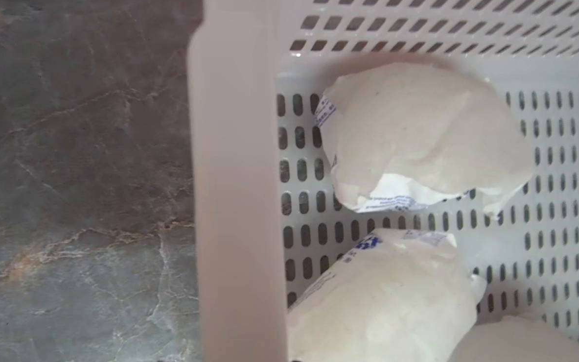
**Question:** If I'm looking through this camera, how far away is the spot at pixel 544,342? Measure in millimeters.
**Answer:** About 183 mm

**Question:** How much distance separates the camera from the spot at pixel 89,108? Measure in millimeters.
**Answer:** About 142 mm

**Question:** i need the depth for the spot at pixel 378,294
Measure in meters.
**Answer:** About 0.145 m

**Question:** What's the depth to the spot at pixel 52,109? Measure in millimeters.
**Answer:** About 136 mm

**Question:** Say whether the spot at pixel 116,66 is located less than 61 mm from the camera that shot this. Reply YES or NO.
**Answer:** NO

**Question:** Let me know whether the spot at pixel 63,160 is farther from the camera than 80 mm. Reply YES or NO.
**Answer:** YES

